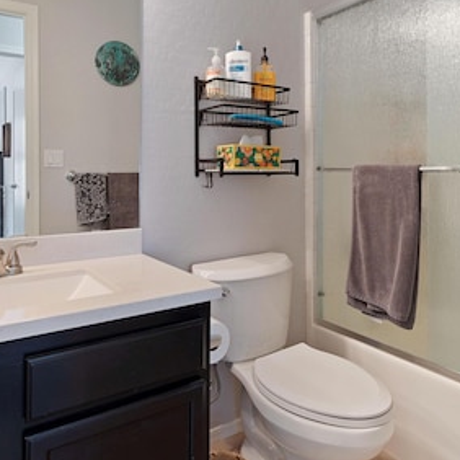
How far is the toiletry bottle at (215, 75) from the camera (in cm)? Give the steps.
Edge pixels: (214, 47), (214, 97)
Physical size ≈ 18.1 cm
Apparent size = 97 - 47 = 50 px
Focal length ≈ 450 px
Distance from the camera = focal length × physical size / apparent size = 450 × 18.1 / 50 = 162.9 cm
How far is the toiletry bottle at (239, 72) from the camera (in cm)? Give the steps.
Edge pixels: (238, 40), (238, 98)
Physical size ≈ 21.2 cm
Apparent size = 98 - 40 = 58 px
Distance from the camera = focal length × physical size / apparent size = 450 × 21.2 / 58 = 164.5 cm
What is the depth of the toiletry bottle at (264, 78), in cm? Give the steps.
Edge pixels: (265, 46), (264, 102)
Physical size ≈ 21.5 cm
Apparent size = √((265 - 264)² + (102 - 46)²) = 56 px
Distance from the camera = focal length × physical size / apparent size = 450 × 21.5 / 56 = 172.8 cm
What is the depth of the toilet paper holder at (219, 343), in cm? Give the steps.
Edge pixels: (216, 318), (215, 364)
Physical size ≈ 14.9 cm
Apparent size = √((216 - 215)² + (364 - 318)²) = 46 px
Distance from the camera = focal length × physical size / apparent size = 450 × 14.9 / 46 = 145.8 cm
